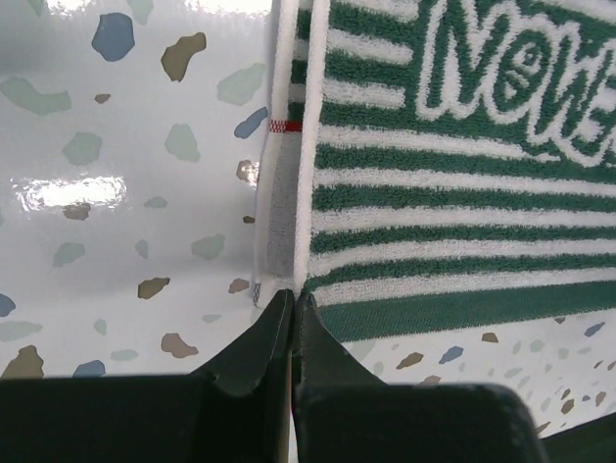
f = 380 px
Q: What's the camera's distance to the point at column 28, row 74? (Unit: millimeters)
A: 127
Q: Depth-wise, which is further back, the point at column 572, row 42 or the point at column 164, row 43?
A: point at column 572, row 42
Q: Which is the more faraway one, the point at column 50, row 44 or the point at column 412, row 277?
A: point at column 412, row 277
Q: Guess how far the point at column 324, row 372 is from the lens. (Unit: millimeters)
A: 74
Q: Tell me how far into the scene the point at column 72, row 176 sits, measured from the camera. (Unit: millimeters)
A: 143
